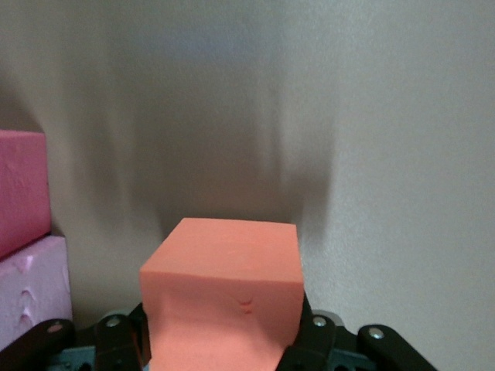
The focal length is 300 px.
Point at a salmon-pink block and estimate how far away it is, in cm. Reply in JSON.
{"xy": [222, 287], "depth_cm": 10.9}
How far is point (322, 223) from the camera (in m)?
0.170
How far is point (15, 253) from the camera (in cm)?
15.8
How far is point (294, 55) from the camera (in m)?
0.150
